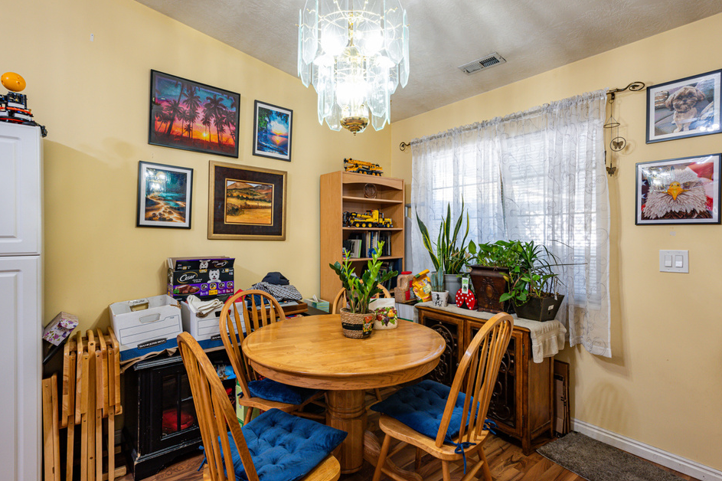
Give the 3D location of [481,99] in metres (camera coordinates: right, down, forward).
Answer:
(1.11, -1.29, 3.28)

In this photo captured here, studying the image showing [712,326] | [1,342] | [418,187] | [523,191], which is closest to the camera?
[1,342]

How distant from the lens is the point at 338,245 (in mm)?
3323

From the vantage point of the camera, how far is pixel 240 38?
9.06 feet

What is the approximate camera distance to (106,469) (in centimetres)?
212

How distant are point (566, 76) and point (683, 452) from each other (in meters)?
2.61

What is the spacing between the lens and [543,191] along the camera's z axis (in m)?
2.78

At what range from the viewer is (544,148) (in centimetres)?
277

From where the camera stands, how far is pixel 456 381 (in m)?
1.41

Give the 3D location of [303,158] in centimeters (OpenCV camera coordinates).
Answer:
(-55, -79, 343)

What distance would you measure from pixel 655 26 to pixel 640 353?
2.08 m

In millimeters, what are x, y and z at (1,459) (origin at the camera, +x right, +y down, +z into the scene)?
(-1679, 1020, 1711)

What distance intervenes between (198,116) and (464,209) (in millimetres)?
2359

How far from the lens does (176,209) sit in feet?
8.65

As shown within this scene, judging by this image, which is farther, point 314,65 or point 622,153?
point 622,153

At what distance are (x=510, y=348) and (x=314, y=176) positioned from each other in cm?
227

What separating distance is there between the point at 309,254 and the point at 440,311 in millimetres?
1351

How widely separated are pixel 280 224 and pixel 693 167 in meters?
2.94

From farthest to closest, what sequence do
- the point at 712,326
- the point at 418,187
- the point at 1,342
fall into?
1. the point at 418,187
2. the point at 712,326
3. the point at 1,342

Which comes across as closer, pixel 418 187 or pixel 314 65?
pixel 314 65

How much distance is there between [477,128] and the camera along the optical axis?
324 centimetres

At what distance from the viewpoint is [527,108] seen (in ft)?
9.65

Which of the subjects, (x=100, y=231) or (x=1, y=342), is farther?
(x=100, y=231)
